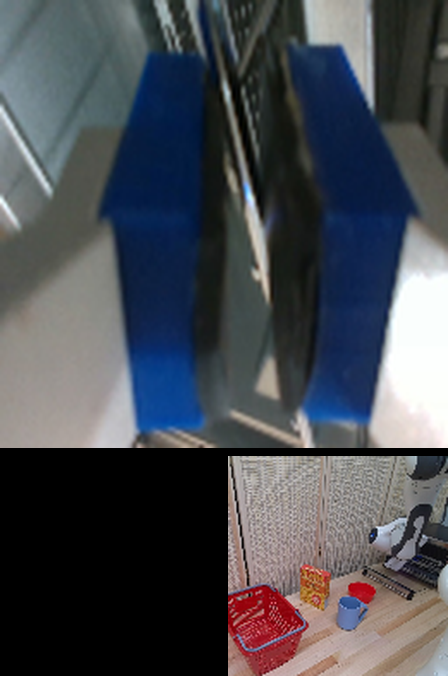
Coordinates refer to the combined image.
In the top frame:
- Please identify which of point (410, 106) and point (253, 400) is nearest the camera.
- Point (253, 400).
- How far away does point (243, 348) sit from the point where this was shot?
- About 0.175 m.
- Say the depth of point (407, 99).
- About 0.202 m.
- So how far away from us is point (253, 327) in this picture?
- About 0.177 m.
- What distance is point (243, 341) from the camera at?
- About 0.176 m.
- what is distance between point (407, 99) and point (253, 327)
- About 0.107 m.
